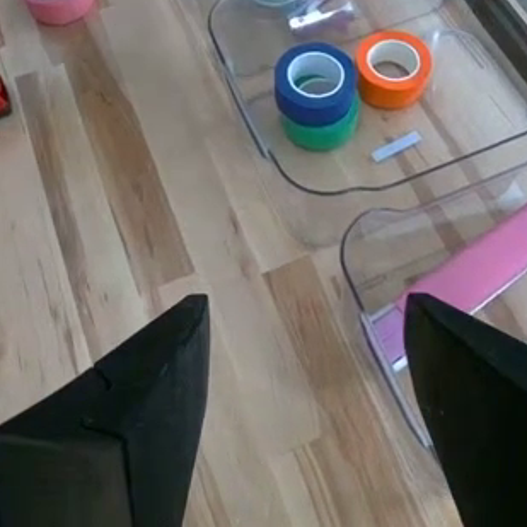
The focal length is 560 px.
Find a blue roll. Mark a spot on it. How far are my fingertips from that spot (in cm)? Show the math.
Where the fingertips would meet: pixel (313, 315), depth ≈ 10.9 cm
Blue roll: pixel (314, 60), depth ≈ 42.3 cm
Ahead = object depth − fingertip depth = 42.3 − 10.9 = 31.4 cm
Right of the fingertips ≈ 3.1 cm
Down from the fingertips ≈ -14.1 cm
Straight-line distance = √(ahead² + right² + down²) = √(31.4² + 3.1² + (-14.1)²) = 34.6 cm
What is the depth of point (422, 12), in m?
0.505
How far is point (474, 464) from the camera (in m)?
0.080
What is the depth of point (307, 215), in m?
0.424
